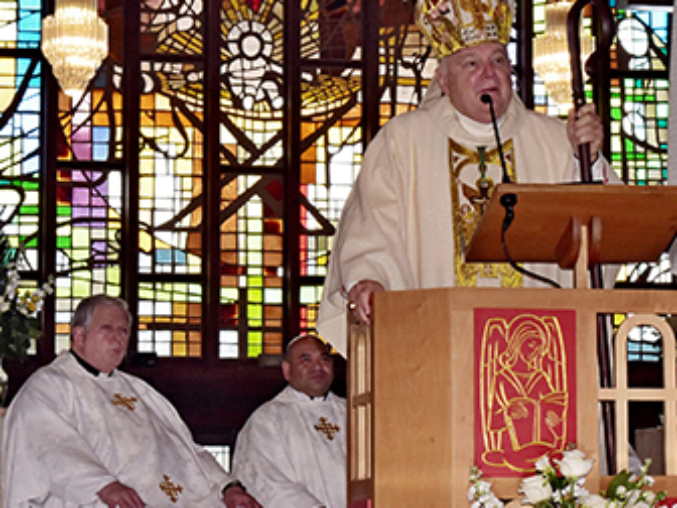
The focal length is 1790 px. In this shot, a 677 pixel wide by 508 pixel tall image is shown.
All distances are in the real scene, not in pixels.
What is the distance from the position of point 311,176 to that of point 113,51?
145cm

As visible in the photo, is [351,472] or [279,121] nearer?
[351,472]

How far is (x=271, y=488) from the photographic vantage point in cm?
821

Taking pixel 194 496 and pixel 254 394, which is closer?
pixel 194 496

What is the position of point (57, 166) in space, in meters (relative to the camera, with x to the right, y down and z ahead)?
(-1.71, -0.53, 10.89)

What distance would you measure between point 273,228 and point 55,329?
146 cm

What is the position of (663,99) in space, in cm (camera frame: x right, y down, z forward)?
(211, -100, 1156)

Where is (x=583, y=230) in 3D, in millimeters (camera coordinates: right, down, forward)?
(572, -54, 4169)

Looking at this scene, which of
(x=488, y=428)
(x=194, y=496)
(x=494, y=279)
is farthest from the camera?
(x=194, y=496)

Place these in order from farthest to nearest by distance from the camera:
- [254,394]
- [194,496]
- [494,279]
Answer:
[254,394]
[194,496]
[494,279]

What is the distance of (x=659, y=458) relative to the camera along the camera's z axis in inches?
287

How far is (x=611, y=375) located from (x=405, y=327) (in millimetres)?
587

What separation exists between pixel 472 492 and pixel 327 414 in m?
4.87

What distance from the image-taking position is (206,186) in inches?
432

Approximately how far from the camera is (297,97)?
11.1 meters

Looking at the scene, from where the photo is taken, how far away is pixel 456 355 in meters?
4.04

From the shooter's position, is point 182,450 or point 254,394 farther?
point 254,394

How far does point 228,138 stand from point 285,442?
10.2 feet

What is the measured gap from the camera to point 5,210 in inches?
427

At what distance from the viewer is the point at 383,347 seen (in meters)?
4.13

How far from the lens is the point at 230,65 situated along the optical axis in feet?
36.8

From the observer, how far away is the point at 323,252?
11.1 meters

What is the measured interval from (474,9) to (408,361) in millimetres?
1520
